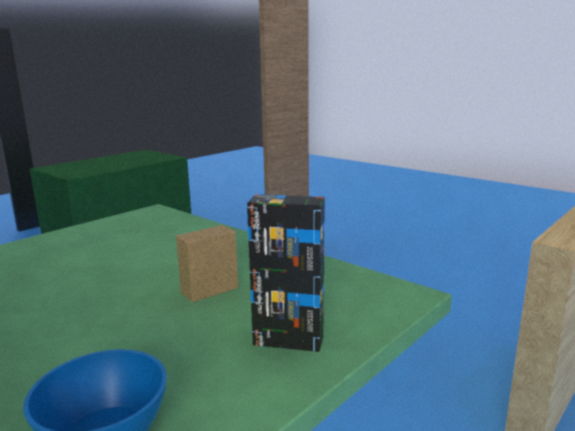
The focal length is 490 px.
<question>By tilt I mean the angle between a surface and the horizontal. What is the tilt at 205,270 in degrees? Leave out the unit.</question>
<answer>90</answer>
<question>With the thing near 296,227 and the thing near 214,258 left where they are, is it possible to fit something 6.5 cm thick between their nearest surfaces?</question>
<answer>yes</answer>
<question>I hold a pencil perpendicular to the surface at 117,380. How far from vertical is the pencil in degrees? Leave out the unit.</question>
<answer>65</answer>
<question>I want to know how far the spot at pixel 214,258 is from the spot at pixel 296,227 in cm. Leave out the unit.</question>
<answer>20.0</answer>
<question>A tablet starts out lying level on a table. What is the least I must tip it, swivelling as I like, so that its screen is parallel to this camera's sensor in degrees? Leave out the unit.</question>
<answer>72</answer>
